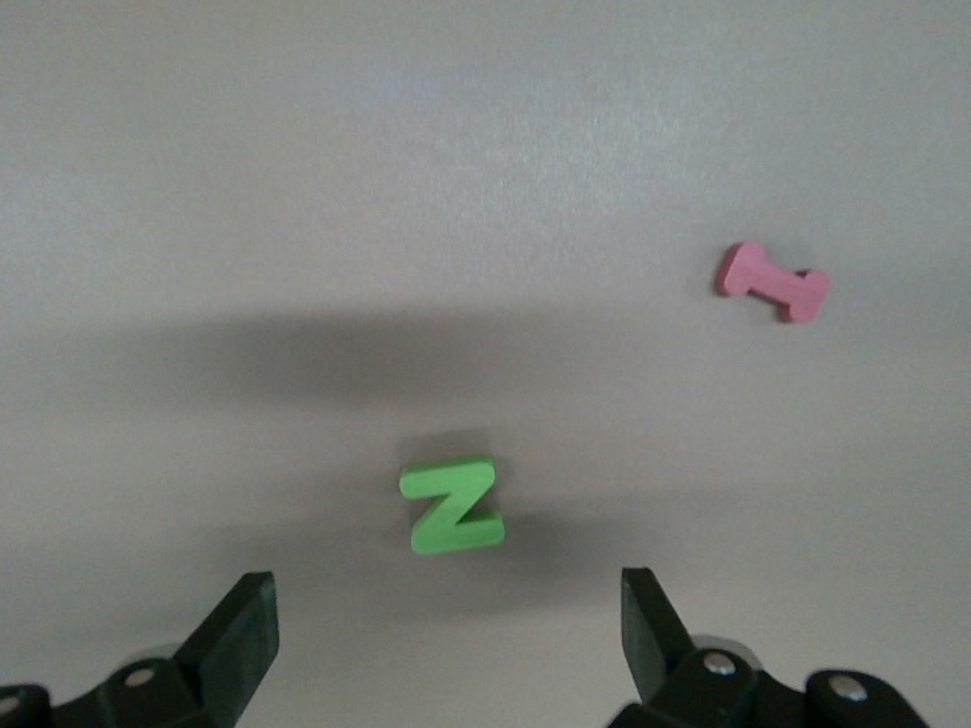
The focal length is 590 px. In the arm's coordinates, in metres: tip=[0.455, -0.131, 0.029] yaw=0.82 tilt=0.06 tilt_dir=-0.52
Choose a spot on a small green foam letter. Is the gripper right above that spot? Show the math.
Small green foam letter: pixel (449, 527)
Going straight down, the gripper lands at: (453, 532)
Error right in the picture ≈ -0.001 m
Error up in the picture ≈ 0.002 m
Picture right, in the arm's axes = (cos(yaw), sin(yaw)) = (cos(0.82), sin(0.82)) = (0.682, 0.731)
Picture up, in the arm's axes = (-sin(yaw), cos(yaw)) = (-0.731, 0.682)
Move = error right × picture right + error up × picture up = -0.001 × (0.682, 0.731) + 0.002 × (-0.731, 0.682) = (-0.002, 0.001) m
New position = tip + move = (0.455, -0.131) + (-0.002, 0.001) = (0.453, -0.130) m
Distance to move = √((-0.002)² + 0.001²) = 0.002 m
Lined up (within 0.02 m)? 0.002 < 0.02, so yes
